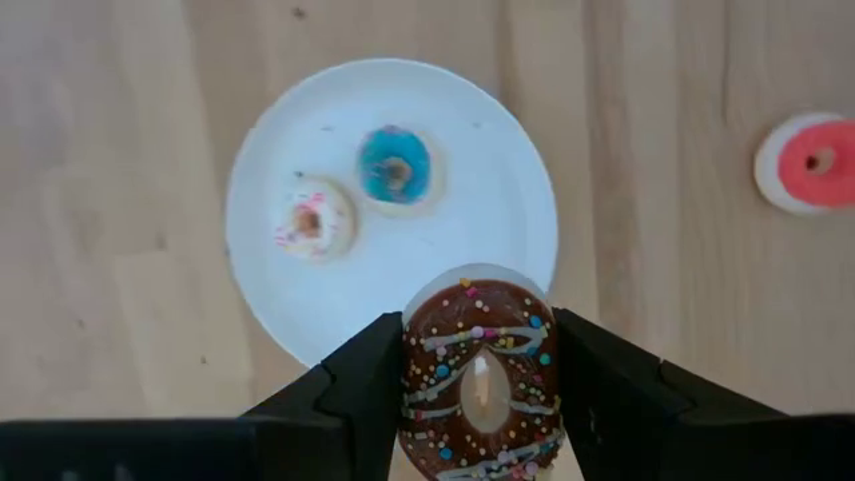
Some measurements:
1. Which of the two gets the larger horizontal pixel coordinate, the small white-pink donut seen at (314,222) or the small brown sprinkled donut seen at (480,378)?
the small brown sprinkled donut
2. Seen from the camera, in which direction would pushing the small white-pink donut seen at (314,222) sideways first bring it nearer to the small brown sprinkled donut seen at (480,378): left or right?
right
